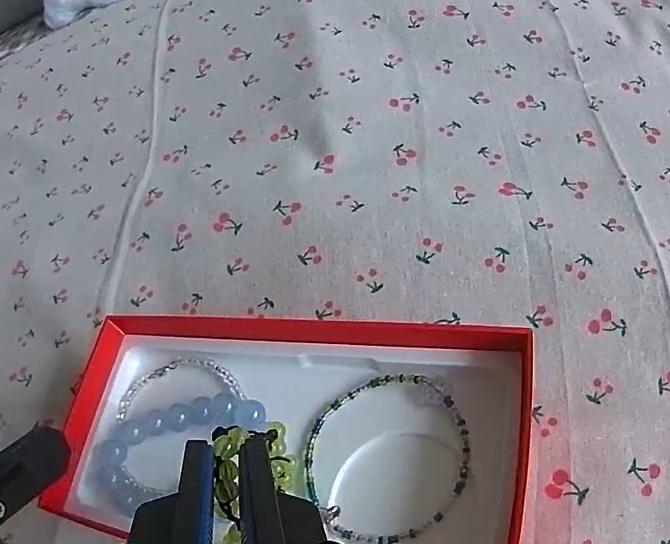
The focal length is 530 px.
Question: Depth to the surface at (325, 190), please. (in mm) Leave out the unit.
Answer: 284

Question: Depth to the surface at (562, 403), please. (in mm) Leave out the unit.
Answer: 205

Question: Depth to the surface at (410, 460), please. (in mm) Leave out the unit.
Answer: 176

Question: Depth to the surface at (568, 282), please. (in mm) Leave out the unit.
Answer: 231

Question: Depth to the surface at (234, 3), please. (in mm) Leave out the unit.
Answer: 374

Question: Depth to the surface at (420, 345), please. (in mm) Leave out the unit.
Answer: 188

